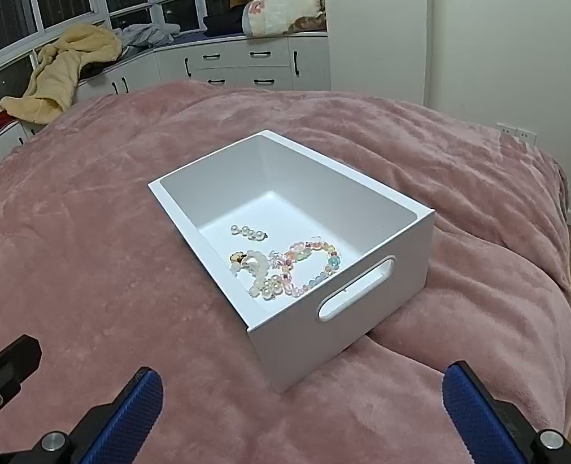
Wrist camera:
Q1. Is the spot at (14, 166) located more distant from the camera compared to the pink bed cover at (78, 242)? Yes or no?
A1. Yes

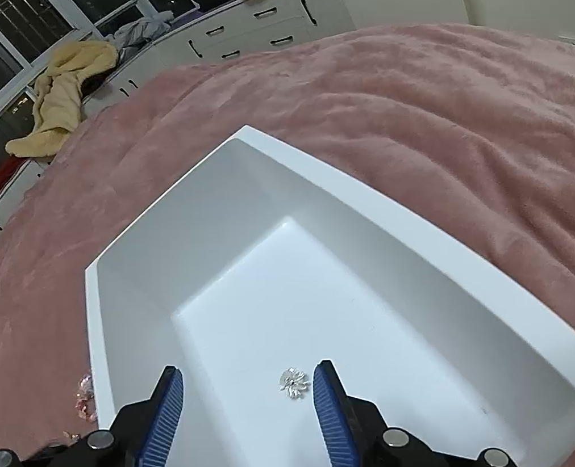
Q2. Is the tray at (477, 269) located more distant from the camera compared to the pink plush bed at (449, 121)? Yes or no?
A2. No

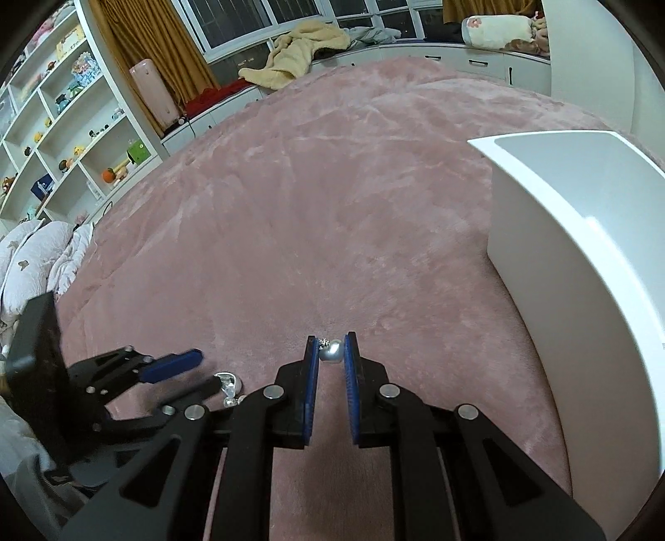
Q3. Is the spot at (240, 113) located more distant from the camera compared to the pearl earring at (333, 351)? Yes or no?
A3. Yes

